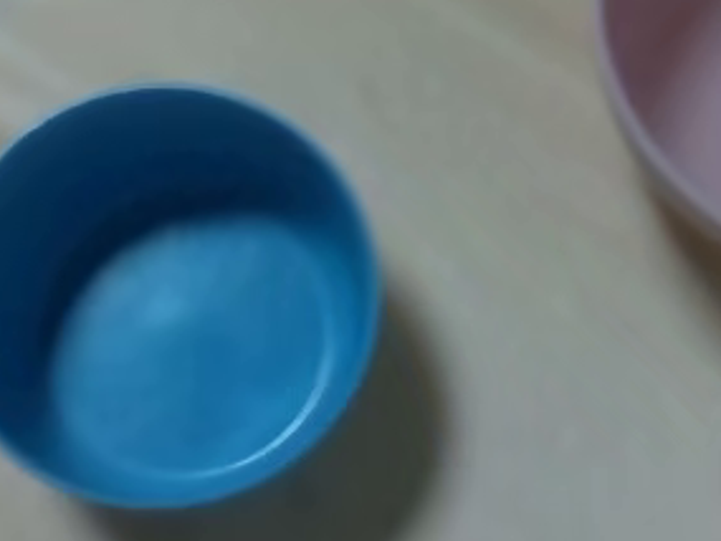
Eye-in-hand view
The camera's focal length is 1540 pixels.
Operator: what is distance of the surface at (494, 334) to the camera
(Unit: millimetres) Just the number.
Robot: 446
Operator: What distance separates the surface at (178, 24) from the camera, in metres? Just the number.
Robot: 0.474
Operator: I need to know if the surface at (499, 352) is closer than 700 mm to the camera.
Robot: yes
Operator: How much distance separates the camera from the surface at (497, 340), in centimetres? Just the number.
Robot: 44.6
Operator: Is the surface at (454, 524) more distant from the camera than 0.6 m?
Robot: no
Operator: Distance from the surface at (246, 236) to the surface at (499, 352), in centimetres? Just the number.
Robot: 8.2
